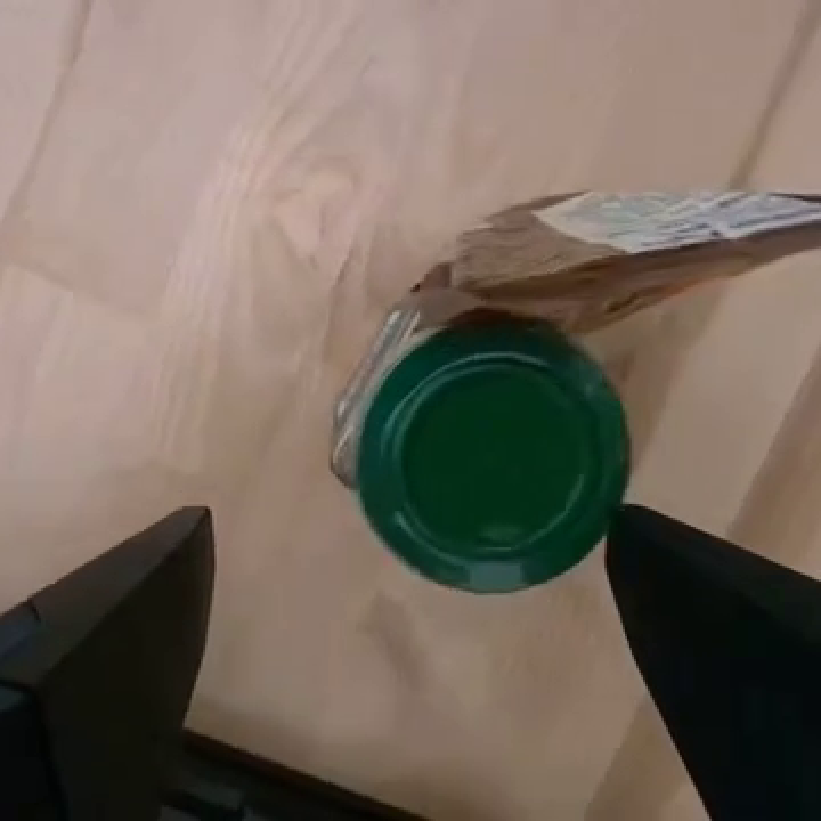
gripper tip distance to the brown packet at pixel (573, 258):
5.2 cm
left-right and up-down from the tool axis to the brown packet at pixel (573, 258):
2.7 cm to the right / 3.9 cm up
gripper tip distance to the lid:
2.0 cm
